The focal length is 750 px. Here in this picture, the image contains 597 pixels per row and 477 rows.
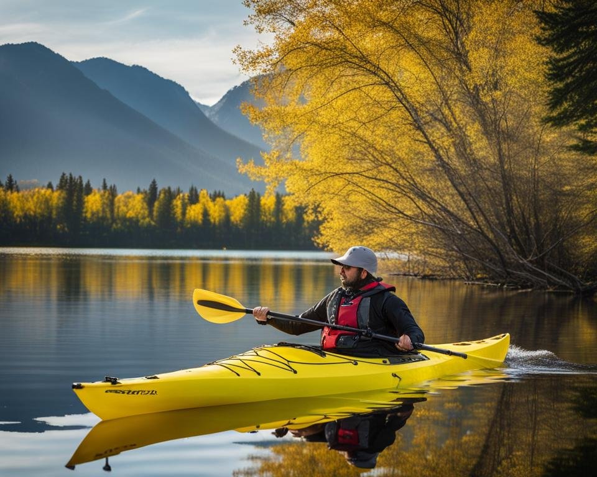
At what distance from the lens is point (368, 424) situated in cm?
617

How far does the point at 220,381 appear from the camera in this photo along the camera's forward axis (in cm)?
668

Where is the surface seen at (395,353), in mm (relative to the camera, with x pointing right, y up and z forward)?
(1051, -1245, 8078)

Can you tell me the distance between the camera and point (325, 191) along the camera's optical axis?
21.2m

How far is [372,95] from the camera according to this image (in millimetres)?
19219

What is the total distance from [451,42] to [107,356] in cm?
1278

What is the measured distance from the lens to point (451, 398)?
743 centimetres

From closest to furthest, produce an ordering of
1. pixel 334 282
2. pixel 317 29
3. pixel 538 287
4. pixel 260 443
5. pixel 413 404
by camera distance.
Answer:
pixel 260 443 < pixel 413 404 < pixel 317 29 < pixel 538 287 < pixel 334 282

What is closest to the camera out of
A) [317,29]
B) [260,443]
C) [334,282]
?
[260,443]

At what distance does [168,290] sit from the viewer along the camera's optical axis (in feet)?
70.5

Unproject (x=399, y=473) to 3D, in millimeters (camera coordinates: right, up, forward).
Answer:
(649, -1512, 4805)

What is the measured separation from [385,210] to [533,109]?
16.6ft

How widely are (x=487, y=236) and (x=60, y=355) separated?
1277 centimetres

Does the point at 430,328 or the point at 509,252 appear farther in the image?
the point at 509,252

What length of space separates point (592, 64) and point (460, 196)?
210 inches

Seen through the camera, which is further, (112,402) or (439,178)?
(439,178)

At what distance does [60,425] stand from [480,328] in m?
9.15

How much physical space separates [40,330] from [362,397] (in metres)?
7.10

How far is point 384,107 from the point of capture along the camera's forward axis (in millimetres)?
19031

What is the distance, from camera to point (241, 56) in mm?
18297

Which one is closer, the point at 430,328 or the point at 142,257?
the point at 430,328

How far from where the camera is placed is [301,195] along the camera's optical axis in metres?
21.6

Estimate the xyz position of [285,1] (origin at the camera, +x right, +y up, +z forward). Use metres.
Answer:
(-0.33, 5.78, 18.23)
